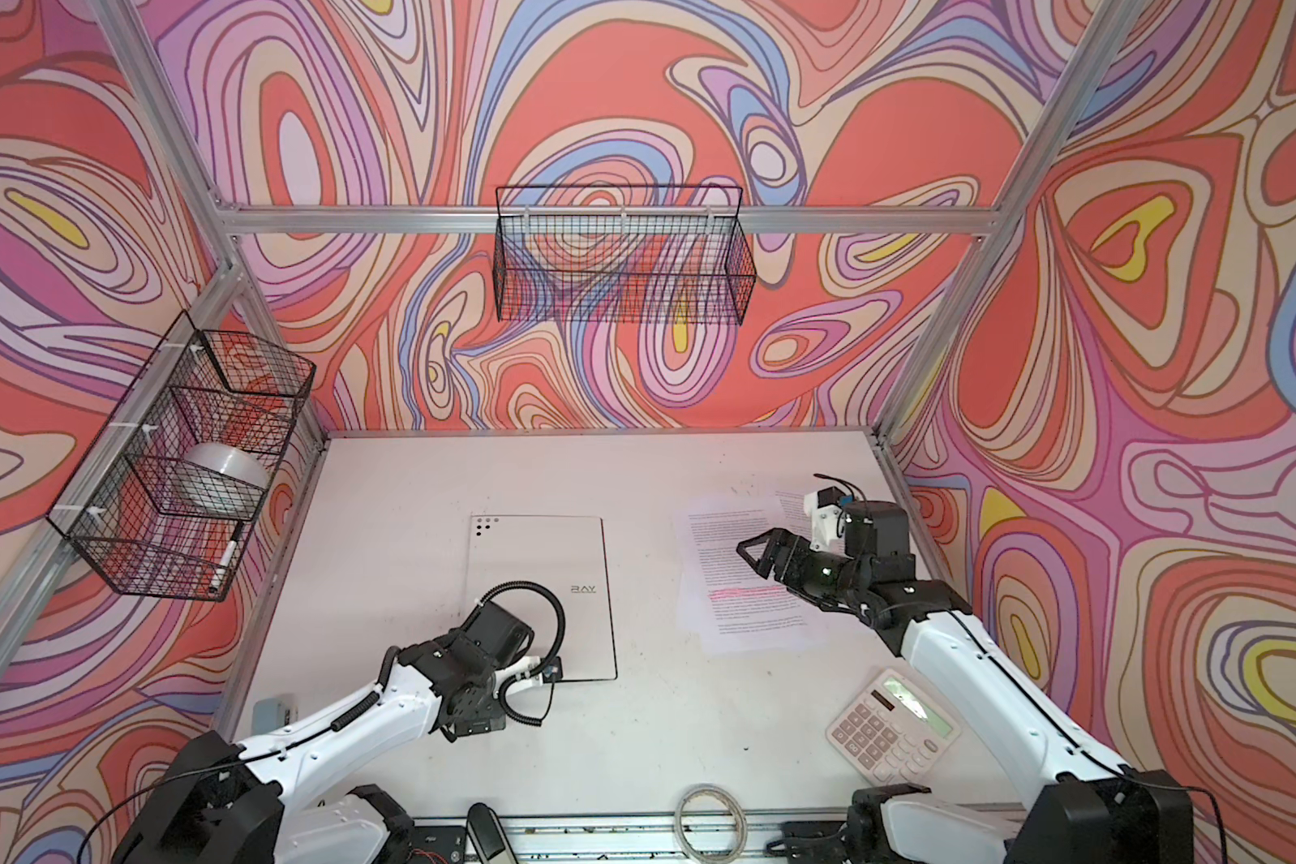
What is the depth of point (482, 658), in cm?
66.1
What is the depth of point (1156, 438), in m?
0.679
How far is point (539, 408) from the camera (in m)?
1.234
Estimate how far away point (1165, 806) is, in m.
0.401
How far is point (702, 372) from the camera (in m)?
1.187
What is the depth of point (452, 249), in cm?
98.4
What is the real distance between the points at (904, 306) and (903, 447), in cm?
30.6
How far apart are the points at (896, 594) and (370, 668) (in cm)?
52.5
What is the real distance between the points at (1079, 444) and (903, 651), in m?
0.454
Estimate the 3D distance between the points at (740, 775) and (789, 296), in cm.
78.6
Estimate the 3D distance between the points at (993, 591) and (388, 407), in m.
1.146
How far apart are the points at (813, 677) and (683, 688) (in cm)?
19.8
